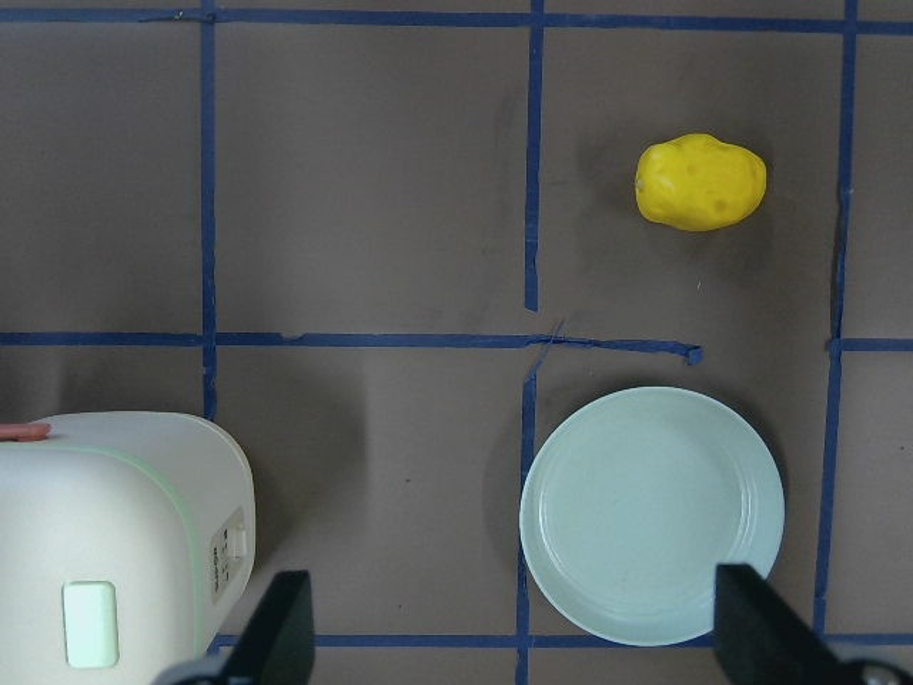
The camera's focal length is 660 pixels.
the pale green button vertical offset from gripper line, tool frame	down: 9.1 centimeters
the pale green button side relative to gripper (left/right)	left
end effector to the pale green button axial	15.7 centimeters
